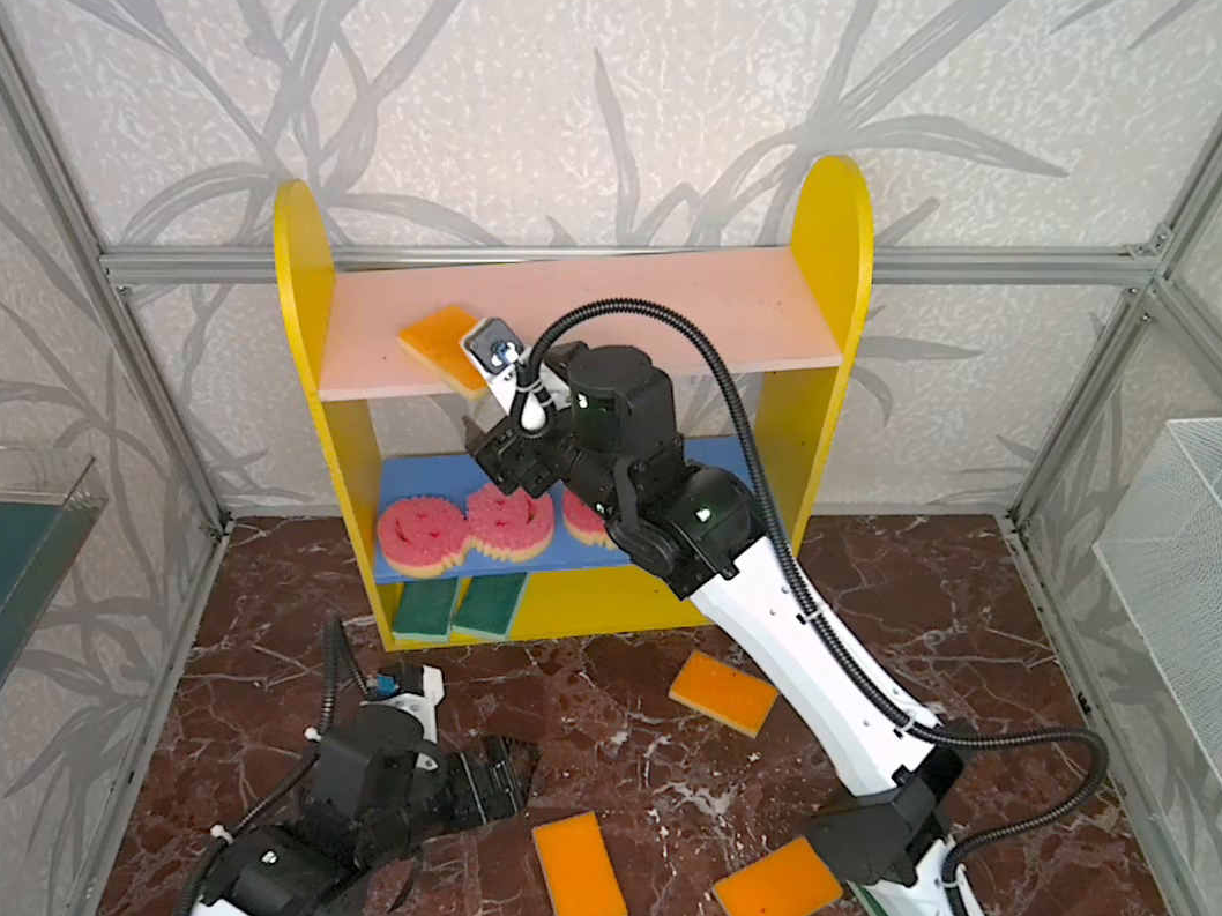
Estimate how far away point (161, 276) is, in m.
0.959
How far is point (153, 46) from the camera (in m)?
0.808
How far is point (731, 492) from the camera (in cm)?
57.9
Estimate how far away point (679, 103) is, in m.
0.858
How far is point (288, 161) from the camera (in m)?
0.895
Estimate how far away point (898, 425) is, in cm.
117.8
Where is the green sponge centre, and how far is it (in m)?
(487, 611), 1.095 m
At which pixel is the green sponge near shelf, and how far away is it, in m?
(424, 605), 1.097 m
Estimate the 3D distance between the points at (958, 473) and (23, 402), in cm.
117.9
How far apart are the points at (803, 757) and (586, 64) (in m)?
0.769
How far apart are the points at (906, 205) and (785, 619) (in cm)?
62.9
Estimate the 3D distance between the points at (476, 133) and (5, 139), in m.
0.457
